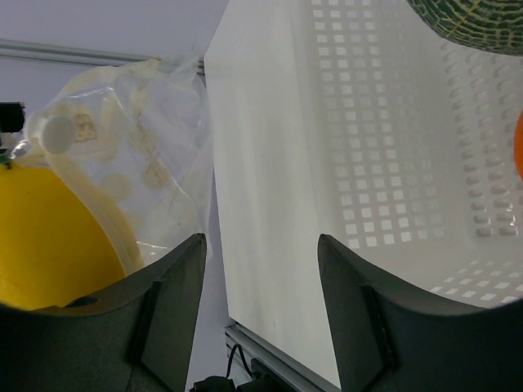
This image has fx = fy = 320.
<question>In a right-to-left scan of the image, is the yellow lemon seen at (59, 257) met after or before the midpoint?</question>
<answer>After.</answer>
<question>Sliding the white perforated basket seen at (413, 118) straight sideways out of the frame, which way is the longer trip, left or right?</question>
<answer>Left.</answer>
